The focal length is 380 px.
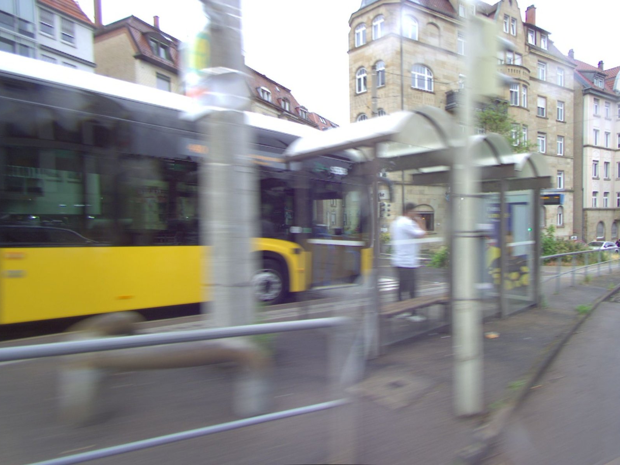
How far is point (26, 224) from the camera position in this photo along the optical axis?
469 centimetres

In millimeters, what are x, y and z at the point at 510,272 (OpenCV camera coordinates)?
(3861, 751, 7125)

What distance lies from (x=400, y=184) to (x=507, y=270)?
20665 millimetres

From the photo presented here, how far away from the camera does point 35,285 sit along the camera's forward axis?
4701mm

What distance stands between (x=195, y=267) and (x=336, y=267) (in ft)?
11.2

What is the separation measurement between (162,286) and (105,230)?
3.42ft

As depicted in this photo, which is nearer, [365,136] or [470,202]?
[470,202]

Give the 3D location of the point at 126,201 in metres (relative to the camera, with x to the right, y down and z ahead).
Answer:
(-2.49, -0.41, 5.34)

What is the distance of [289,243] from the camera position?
22.9 ft

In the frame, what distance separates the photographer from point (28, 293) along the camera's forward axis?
4681 millimetres

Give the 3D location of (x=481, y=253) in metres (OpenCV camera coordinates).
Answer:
(1.30, 0.15, 2.82)

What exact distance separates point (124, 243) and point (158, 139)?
4.77 ft

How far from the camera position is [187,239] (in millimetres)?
5797

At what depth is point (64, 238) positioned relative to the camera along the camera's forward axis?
16.0ft

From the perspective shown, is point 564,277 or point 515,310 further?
point 564,277

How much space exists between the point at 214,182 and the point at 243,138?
487 mm

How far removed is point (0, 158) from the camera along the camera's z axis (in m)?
6.50

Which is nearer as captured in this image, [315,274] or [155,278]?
[155,278]

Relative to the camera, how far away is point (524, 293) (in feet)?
23.0

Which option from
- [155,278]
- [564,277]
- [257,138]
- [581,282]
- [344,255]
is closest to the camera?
[257,138]

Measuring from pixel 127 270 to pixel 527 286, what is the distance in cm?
677

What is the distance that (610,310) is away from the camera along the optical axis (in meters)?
6.39

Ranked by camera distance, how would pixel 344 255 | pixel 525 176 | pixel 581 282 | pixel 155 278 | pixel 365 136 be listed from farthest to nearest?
pixel 581 282 > pixel 344 255 > pixel 525 176 > pixel 155 278 > pixel 365 136
